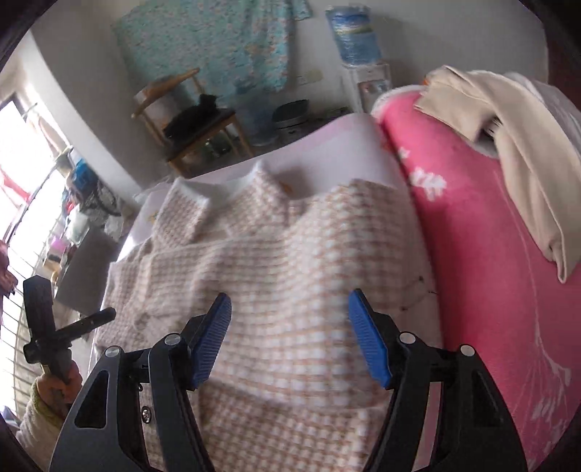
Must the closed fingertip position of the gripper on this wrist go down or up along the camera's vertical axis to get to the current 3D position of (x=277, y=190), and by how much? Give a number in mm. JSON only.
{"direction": "up", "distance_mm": 97}

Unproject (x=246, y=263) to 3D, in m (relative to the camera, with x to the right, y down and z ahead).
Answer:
(-0.041, 0.023, 0.218)

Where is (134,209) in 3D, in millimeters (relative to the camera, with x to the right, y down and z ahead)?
(-1184, -235, 1417)

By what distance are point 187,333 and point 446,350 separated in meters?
0.105

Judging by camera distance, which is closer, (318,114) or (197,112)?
(197,112)

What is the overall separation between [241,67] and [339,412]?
1636mm

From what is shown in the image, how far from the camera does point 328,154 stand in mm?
284

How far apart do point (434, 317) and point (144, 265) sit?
0.374 meters

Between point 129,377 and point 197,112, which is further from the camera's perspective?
point 197,112

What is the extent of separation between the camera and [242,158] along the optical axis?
1381mm

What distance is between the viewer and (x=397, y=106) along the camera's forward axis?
0.874ft

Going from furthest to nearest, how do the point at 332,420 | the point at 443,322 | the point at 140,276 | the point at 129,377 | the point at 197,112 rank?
1. the point at 197,112
2. the point at 140,276
3. the point at 443,322
4. the point at 332,420
5. the point at 129,377

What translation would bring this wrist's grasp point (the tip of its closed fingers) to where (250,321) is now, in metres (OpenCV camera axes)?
(-0.034, 0.034, 0.054)

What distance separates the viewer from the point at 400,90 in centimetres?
28.2

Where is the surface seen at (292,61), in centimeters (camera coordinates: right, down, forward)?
(2.7, -114.6, 109.7)

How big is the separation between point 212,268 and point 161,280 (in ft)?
0.325

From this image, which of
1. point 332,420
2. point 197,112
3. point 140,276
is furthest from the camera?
point 197,112

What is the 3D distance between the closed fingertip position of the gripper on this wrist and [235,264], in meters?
0.106

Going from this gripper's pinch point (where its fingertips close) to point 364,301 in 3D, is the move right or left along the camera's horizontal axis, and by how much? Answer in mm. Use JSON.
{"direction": "right", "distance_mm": 36}

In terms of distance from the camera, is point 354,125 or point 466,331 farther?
point 354,125

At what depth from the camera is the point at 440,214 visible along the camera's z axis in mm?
171

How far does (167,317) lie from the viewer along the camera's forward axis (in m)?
0.218

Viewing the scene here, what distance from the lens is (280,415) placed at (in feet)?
0.414

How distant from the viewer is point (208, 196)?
0.326 m

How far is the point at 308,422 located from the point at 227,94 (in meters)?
1.685

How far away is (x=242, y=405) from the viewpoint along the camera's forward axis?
0.450ft

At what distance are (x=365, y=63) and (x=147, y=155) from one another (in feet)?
5.017
